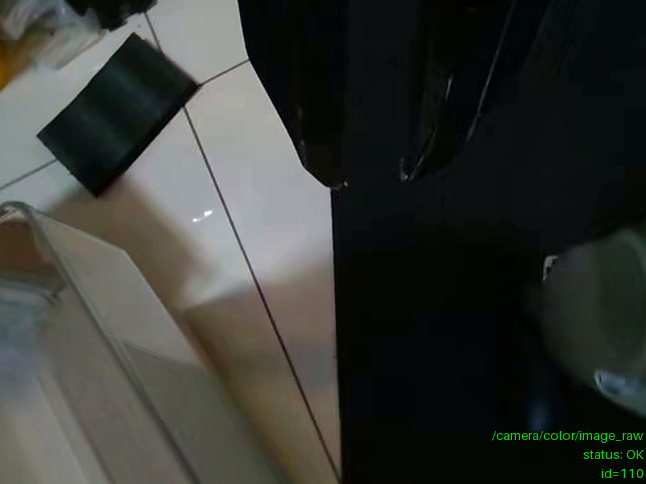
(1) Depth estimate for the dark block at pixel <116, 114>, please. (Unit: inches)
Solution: 25.4
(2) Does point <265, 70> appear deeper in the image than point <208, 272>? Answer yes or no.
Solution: No
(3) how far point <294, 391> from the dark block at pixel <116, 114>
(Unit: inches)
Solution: 15.7
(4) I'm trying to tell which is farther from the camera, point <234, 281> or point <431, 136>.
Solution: point <234, 281>
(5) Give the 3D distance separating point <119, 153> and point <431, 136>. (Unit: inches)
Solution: 24.8
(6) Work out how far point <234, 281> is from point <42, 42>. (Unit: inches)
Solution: 14.1
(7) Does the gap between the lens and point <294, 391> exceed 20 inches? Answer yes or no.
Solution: Yes
